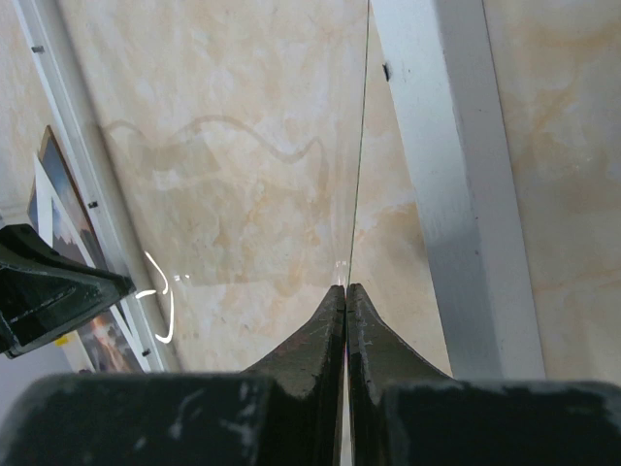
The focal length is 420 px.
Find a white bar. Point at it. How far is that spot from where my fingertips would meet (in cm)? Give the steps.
Where the fingertips would meet: at (347, 294), depth ≈ 14.9 cm
White bar: at (431, 29), depth ≈ 10.7 cm
Forward = object depth − fingertip depth = 10.7 − 14.9 = -4.2 cm
Right of the fingertips ≈ 2.3 cm
Down from the fingertips ≈ -7.3 cm
Straight-line distance = √(forward² + right² + down²) = √((-4.2)² + 2.3² + (-7.3)²) = 8.7 cm
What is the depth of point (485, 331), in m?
0.12
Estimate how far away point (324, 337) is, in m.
0.10
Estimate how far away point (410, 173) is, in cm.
11.9
